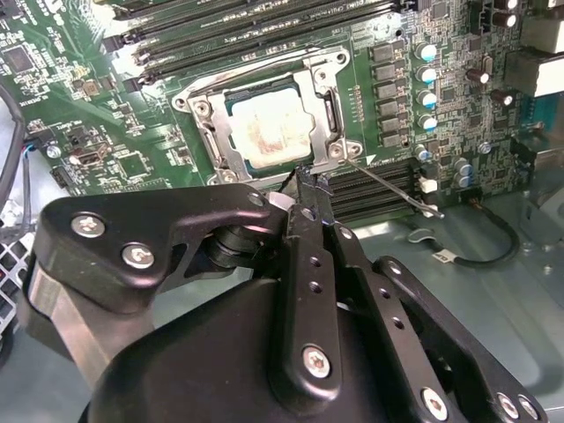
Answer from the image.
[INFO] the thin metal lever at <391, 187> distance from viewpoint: 23.2 cm.
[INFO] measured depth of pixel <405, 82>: 19.8 cm.
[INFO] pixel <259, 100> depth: 19.4 cm.
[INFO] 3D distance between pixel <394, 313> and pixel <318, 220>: 4.5 cm.
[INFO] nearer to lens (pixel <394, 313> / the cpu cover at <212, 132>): Pixel <394, 313>.
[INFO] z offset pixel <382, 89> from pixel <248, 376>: 13.2 cm.
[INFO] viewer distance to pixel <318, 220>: 12.2 cm.
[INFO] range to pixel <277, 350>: 6.5 cm.
